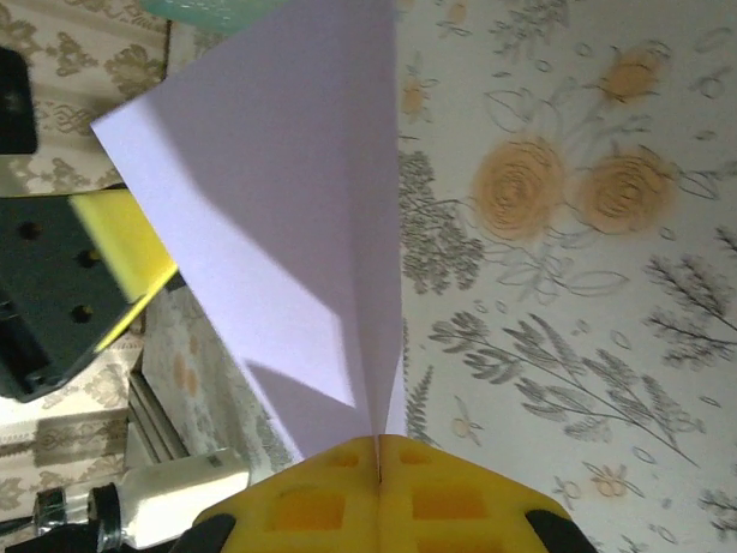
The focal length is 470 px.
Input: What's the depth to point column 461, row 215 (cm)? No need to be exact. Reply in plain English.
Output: I'd say 21 cm.
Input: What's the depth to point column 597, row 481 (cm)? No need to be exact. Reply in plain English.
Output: I'd say 16 cm.
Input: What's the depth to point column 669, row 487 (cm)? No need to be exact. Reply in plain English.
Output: I'd say 14 cm.
